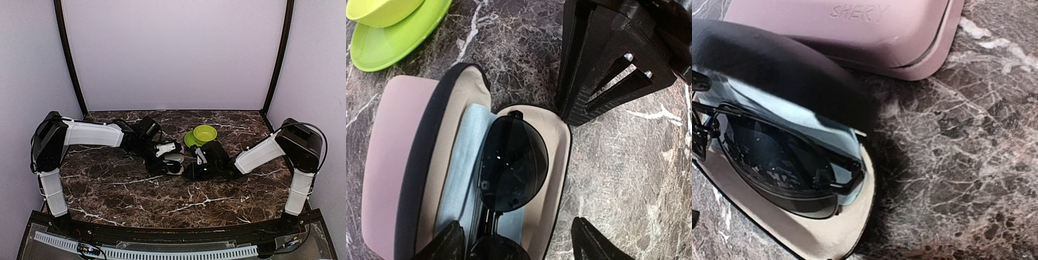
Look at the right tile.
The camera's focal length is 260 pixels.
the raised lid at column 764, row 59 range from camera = 5.9 centimeters
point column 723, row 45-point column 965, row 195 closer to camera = point column 723, row 45
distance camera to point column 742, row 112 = 9.3 centimeters
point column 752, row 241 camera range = 13.8 centimeters
